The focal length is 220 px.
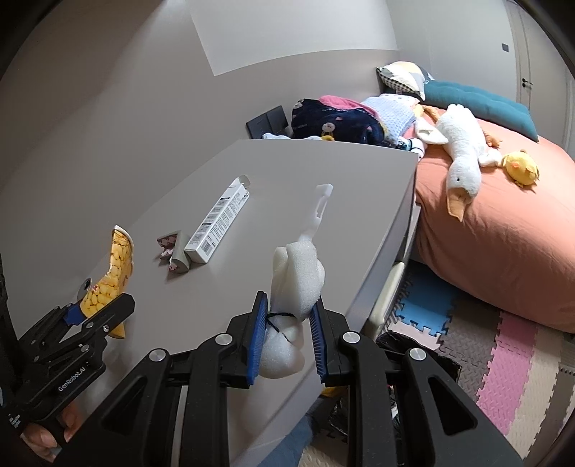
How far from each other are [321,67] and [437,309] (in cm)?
120.1

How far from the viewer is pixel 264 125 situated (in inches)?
25.31

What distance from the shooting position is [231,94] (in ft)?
1.693

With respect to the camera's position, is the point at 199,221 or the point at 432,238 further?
the point at 432,238

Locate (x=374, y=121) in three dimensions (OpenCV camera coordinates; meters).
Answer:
(0.252, -0.350, 0.539)

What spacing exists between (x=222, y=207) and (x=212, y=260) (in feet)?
0.265

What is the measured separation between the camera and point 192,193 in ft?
1.433

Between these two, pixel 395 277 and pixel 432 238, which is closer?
pixel 395 277

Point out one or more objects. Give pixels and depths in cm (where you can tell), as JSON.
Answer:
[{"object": "yellow duck toy", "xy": [521, 165]}, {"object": "long white carton", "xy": [219, 218], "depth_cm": 29.6}, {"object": "white foam sponge brush", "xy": [295, 280], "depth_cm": 10.5}, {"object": "dark bag", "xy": [444, 360], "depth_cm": 47.2}, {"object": "small folded red-and-white wrapper", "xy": [173, 247]}, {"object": "plush goose", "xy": [460, 143], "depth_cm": 62.9}]

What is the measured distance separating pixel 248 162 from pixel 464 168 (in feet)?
2.282

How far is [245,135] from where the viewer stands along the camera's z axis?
0.613 metres

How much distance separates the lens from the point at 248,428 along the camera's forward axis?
133 millimetres

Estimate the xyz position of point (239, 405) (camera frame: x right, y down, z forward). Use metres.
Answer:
(-0.042, 0.141, 0.150)

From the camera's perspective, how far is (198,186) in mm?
451

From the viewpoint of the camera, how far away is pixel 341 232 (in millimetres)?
253

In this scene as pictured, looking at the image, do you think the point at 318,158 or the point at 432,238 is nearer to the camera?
the point at 318,158

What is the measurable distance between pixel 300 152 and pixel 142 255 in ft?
1.196

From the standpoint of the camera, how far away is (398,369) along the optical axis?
0.062m
